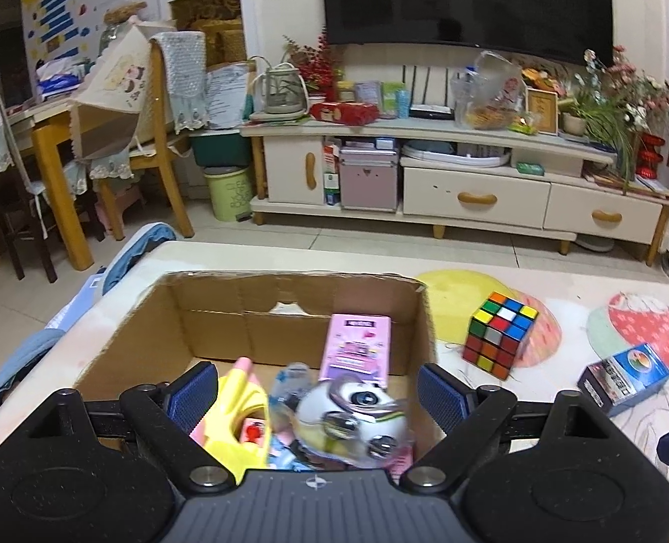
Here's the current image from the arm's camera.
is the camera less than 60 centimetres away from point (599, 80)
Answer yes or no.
No.
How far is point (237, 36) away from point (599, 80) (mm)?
I get 1523 millimetres.
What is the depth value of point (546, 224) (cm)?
Roughly 119.4 centimetres from the viewpoint.
